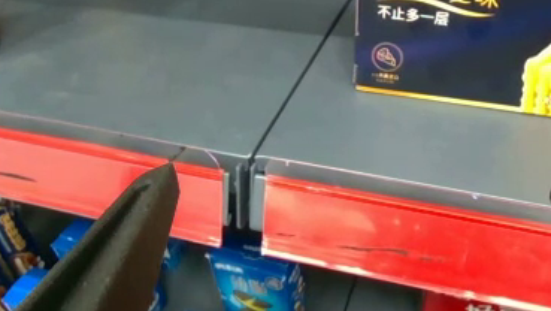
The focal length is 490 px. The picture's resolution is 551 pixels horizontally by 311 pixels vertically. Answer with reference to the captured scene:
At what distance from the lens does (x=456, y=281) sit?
231 mm

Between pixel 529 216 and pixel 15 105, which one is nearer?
pixel 529 216

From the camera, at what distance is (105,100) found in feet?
1.010

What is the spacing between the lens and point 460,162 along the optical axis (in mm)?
242

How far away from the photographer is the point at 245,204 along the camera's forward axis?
26.2 centimetres

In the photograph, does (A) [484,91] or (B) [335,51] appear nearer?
(A) [484,91]

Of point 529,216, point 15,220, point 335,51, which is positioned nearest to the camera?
point 529,216

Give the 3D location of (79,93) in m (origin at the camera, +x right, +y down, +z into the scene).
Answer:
(-0.117, -0.037, 0.316)

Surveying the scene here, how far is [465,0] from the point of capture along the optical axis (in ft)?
0.829

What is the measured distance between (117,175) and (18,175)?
0.222 ft

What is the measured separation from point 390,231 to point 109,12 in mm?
289

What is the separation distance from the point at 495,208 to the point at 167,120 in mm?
182

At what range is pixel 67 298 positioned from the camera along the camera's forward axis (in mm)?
84

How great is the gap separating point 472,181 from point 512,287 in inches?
2.19

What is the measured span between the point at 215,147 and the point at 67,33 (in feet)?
0.601

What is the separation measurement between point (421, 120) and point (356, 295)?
44.1cm

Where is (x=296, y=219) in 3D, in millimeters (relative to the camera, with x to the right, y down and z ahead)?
(11, 33, 249)

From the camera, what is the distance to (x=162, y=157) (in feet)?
0.898

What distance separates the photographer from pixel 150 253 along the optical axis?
106 mm

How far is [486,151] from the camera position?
0.247 m

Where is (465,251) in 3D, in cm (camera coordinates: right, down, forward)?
(9.1, 4.6, 22.4)

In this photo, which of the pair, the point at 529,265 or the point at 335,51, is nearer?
the point at 529,265

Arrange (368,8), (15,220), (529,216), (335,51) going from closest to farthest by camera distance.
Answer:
1. (529,216)
2. (368,8)
3. (335,51)
4. (15,220)
